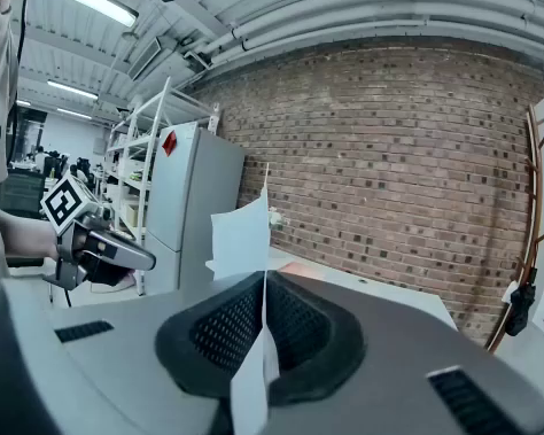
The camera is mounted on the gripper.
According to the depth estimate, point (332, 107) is 1.089 meters from the camera.
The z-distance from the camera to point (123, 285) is 1.324 meters.
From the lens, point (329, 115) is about 1.105 meters away.
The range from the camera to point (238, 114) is 1.576 meters.
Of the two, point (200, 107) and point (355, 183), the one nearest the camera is point (355, 183).
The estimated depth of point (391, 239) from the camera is 0.955 meters.
